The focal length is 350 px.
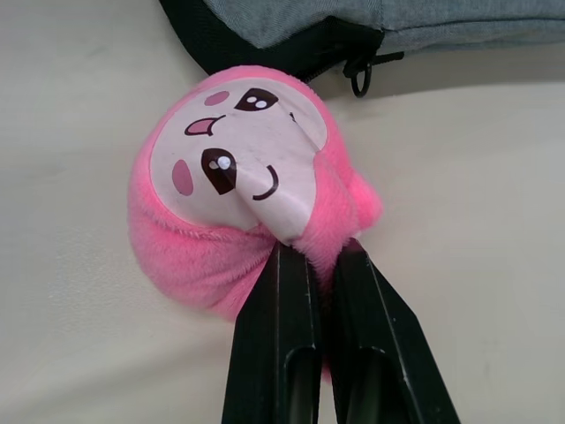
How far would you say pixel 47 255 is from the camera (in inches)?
4.70

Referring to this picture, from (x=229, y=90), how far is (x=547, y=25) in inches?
6.96

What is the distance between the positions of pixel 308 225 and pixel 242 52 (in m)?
0.092

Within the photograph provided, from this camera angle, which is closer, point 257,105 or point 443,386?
point 443,386

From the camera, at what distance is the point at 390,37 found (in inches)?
5.86

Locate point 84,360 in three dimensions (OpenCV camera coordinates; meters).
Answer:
(-0.065, 0.049, 0.114)

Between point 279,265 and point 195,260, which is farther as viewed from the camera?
point 195,260

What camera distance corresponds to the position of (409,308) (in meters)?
0.066

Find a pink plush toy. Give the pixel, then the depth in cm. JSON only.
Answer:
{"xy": [239, 185], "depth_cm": 7.8}

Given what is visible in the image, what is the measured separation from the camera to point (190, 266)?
98 millimetres

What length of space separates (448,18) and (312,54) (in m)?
0.068

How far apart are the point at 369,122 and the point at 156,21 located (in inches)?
4.27

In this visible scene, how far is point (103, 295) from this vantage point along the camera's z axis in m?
0.118

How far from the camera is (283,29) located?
0.442ft

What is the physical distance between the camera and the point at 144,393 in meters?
0.114

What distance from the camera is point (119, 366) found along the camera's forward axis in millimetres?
115

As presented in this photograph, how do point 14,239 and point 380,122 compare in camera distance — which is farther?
point 380,122

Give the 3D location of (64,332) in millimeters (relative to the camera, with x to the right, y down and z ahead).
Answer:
(-72, 40, 115)
